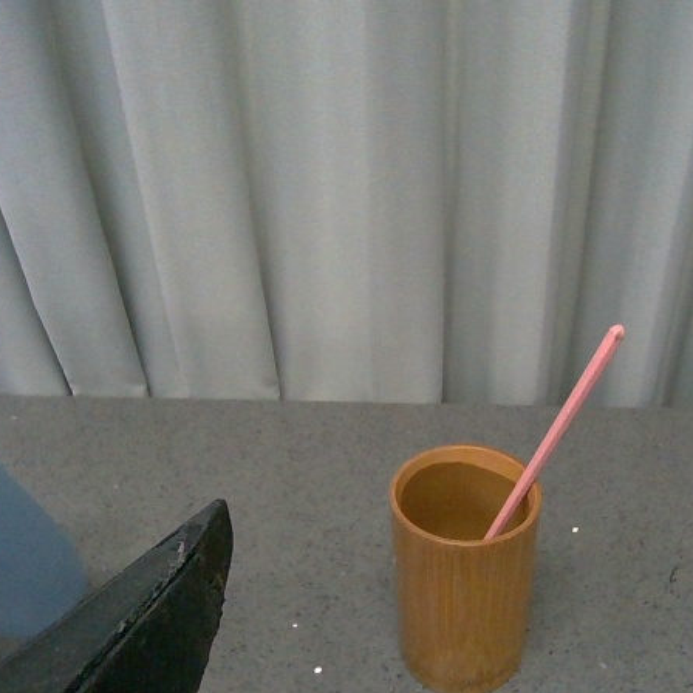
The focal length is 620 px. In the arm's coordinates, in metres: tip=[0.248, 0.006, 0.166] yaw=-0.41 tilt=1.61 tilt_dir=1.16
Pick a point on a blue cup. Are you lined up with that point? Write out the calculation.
Blue cup: pixel (5, 571)
Spot straight below the gripper: below the image
Gap right in the image ≈ -0.240 m
Gap up in the image ≈ 0.163 m
Image right, in the arm's axes = (cos(yaw), sin(yaw)) = (cos(-0.41), sin(-0.41)) = (0.917, -0.399)
Image up, in the arm's axes = (-sin(yaw), cos(yaw)) = (0.399, 0.917)
Move = gap right × image right + gap up × image up = -0.240 × (0.917, -0.399) + 0.163 × (0.399, 0.917) = (-0.155, 0.245) m
Target = tip + move = (0.248, 0.006) + (-0.155, 0.245) = (0.093, 0.251) m
Distance to move = √((-0.155)² + 0.245²) = 0.290 m
Lined up (within 0.02 m)? 0.290 ≥ 0.02, so no
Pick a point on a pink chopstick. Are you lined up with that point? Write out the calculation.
Pink chopstick: pixel (596, 367)
Spot straight below the gripper: below the image
Gap right in the image ≈ 0.071 m
Gap up in the image ≈ 0.185 m
Image right, in the arm's axes = (cos(yaw), sin(yaw)) = (cos(-0.41), sin(-0.41)) = (0.917, -0.399)
Image up, in the arm's axes = (-sin(yaw), cos(yaw)) = (0.399, 0.917)
Move = gap right × image right + gap up × image up = 0.071 × (0.917, -0.399) + 0.185 × (0.399, 0.917) = (0.139, 0.141) m
Target = tip + move = (0.248, 0.006) + (0.139, 0.141) = (0.387, 0.147) m
Distance to move = √(0.139² + 0.141²) = 0.198 m
Lined up (within 0.02 m)? 0.198 ≥ 0.02, so no
